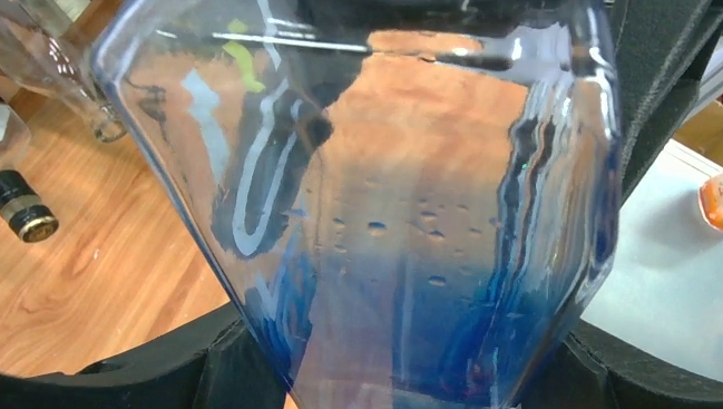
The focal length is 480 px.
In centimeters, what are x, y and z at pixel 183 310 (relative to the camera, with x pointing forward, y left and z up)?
(47.6, 17.1, -10.2)

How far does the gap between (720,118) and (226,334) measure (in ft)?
7.156

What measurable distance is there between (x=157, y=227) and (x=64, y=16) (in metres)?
0.203

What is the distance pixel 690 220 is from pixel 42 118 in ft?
3.054

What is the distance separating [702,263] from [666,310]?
14.4 centimetres

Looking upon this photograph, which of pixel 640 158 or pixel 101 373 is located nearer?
pixel 101 373

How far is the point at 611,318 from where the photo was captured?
61.3 centimetres

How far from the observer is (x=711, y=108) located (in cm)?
169.2

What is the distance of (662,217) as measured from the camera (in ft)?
2.456

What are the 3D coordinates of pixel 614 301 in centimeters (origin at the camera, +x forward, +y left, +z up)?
(63.0, -35.0, -13.4)

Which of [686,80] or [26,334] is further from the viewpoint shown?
[26,334]

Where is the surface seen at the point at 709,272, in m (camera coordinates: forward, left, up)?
(0.719, -0.561, -0.109)

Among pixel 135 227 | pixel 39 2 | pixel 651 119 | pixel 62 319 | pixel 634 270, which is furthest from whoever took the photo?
pixel 634 270

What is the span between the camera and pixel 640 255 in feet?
2.259

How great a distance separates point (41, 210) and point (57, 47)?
0.127 m

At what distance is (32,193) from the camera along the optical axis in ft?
1.349

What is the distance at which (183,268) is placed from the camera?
0.497m

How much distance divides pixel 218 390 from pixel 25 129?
45.3cm

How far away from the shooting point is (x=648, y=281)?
66.8 cm

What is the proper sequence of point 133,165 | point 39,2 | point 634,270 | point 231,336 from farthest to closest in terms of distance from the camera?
1. point 634,270
2. point 133,165
3. point 39,2
4. point 231,336

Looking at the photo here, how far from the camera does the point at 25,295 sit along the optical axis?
0.446 meters

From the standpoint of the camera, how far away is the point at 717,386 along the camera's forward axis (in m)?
0.065

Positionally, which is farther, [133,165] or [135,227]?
[133,165]
